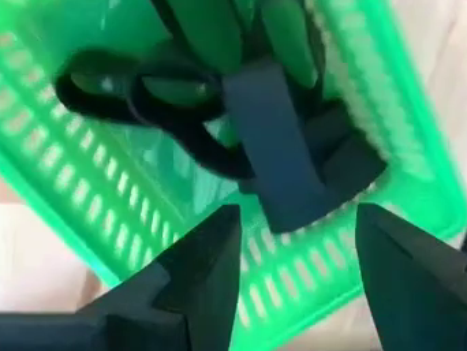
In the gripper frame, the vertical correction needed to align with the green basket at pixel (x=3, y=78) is 0.030 metres up.
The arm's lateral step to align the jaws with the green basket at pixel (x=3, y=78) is 0.087 metres left.
